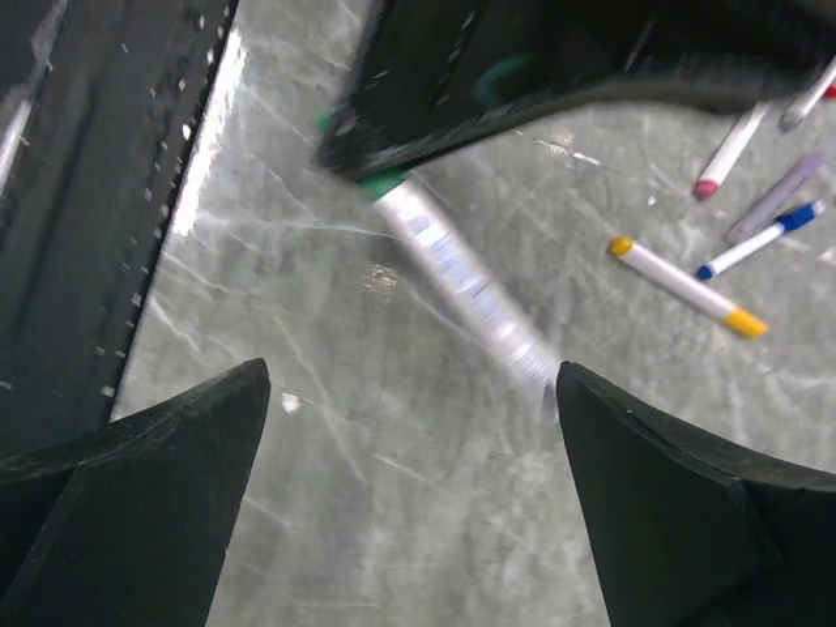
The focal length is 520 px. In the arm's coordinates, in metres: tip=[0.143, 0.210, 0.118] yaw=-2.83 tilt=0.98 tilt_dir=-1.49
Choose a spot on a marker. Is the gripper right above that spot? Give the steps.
Marker: at (457, 268)
Where the gripper would land: (347, 362)
Error right in the picture ≈ 0.015 m
Error up in the picture ≈ 0.031 m
Picture right, in the arm's axes = (cos(yaw), sin(yaw)) = (cos(-2.83), sin(-2.83)) = (-0.952, -0.307)
Picture up, in the arm's axes = (-sin(yaw), cos(yaw)) = (0.307, -0.952)
Move = error right × picture right + error up × picture up = 0.015 × (-0.952, -0.307) + 0.031 × (0.307, -0.952) = (-0.005, -0.034) m
Target = tip + move = (0.143, 0.210) + (-0.005, -0.034) = (0.138, 0.176) m
Length of the move = √((-0.005)² + (-0.034)²) = 0.034 m
Lined up (within 0.02 m)? 0.034 ≥ 0.02, so no
